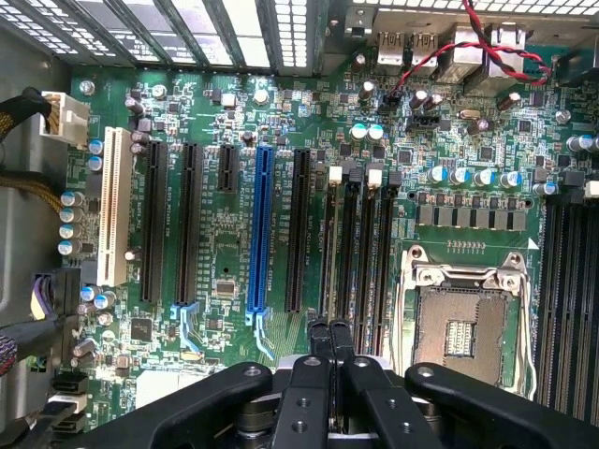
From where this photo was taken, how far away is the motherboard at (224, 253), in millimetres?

211 mm.

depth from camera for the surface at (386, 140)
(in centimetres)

20.8 cm.

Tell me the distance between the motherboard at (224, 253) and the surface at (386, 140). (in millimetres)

112 mm.

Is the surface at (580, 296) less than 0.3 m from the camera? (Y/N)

Y.

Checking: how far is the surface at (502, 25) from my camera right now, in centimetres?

17.5 cm.

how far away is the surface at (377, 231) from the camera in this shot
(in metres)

0.207 m.

